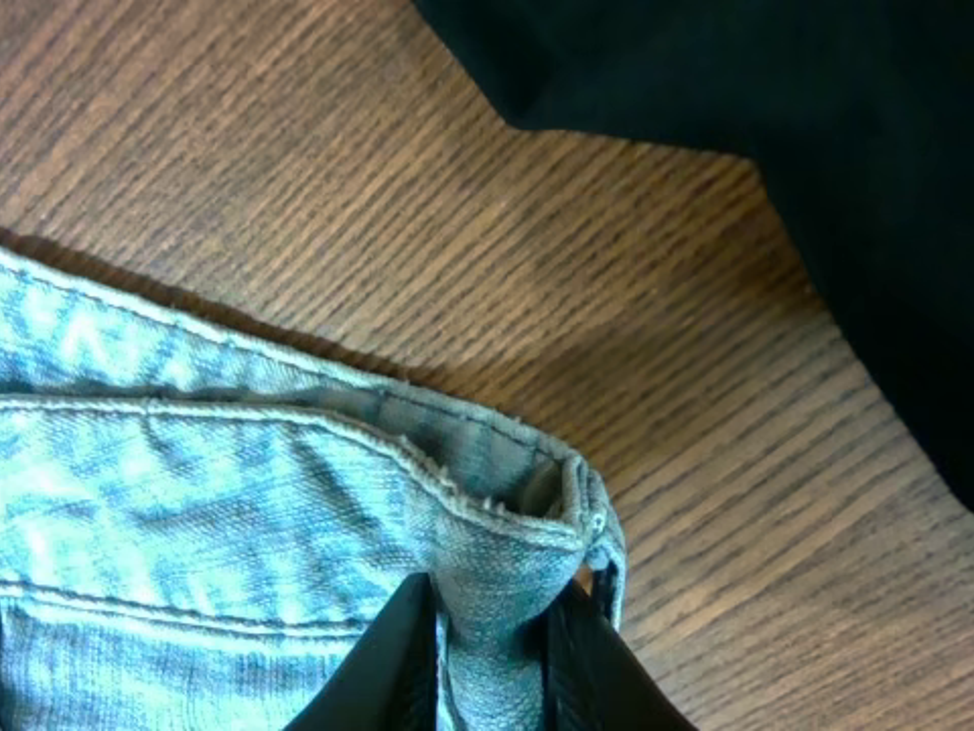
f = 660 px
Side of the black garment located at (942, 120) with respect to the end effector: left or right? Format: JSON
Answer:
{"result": "right"}
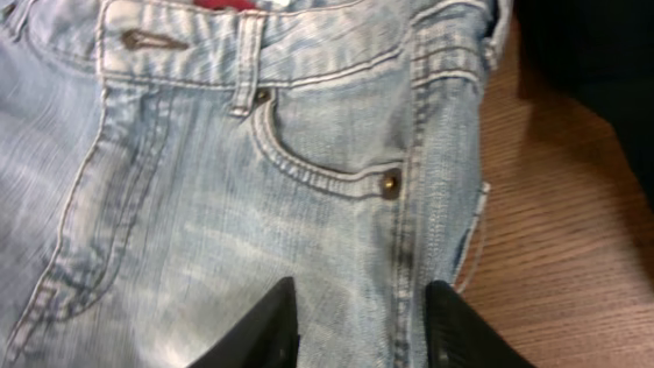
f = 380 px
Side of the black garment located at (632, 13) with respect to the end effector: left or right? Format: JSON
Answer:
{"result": "right"}
